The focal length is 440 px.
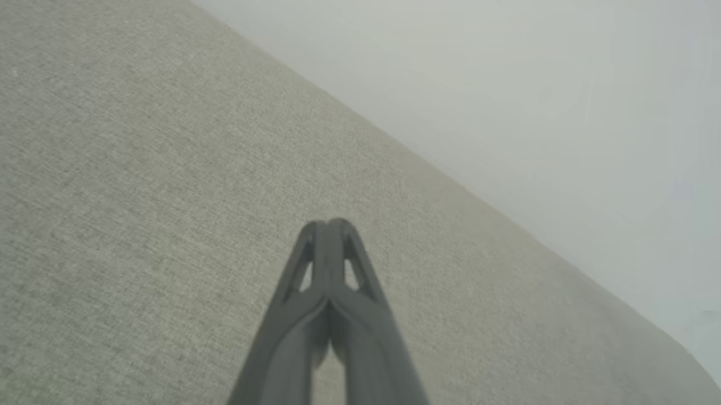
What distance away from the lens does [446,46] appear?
0.608m

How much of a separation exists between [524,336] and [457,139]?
15.48 inches

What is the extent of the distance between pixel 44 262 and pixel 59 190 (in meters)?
0.038

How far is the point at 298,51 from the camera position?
628mm

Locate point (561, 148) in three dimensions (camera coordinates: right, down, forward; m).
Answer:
(0.309, -0.084, 0.677)

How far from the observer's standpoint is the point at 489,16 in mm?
582

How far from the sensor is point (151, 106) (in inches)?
10.57

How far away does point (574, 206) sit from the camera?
0.730m

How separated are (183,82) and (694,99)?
0.682 meters

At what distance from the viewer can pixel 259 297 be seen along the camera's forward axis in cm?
22.3

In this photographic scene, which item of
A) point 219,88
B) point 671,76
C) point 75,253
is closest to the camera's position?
point 75,253

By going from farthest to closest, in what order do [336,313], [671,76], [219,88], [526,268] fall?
[671,76] > [526,268] > [219,88] > [336,313]

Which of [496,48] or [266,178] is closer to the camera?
[266,178]

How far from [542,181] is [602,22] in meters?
0.246

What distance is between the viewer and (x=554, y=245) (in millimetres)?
776

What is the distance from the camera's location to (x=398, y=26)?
0.598m

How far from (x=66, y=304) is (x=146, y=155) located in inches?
3.82

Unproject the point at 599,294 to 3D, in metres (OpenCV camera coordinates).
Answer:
(0.282, 0.108, 0.516)

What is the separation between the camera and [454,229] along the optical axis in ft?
1.303

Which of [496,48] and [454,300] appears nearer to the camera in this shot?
[454,300]

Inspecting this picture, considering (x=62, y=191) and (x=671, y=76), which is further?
(x=671, y=76)

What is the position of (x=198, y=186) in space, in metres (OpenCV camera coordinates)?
(-0.092, -0.009, 0.246)

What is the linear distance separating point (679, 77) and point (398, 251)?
548 mm
